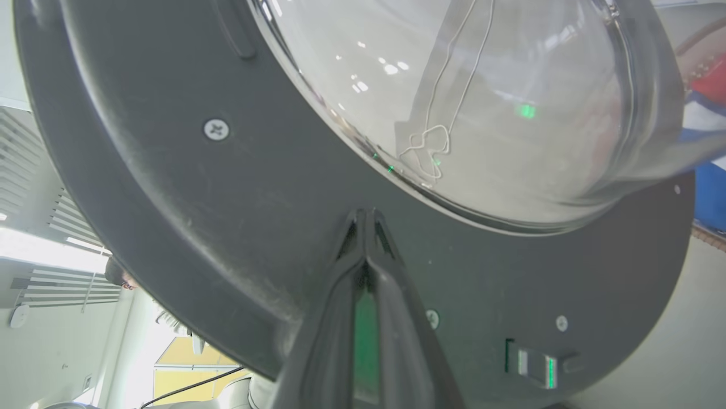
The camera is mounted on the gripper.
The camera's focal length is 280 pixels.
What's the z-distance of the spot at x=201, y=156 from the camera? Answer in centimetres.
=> about 10.3 centimetres
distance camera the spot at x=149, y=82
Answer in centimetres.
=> about 10.4 centimetres
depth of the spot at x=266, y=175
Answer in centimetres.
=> about 11.1 centimetres
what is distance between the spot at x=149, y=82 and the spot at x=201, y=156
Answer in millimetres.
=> about 36 millimetres
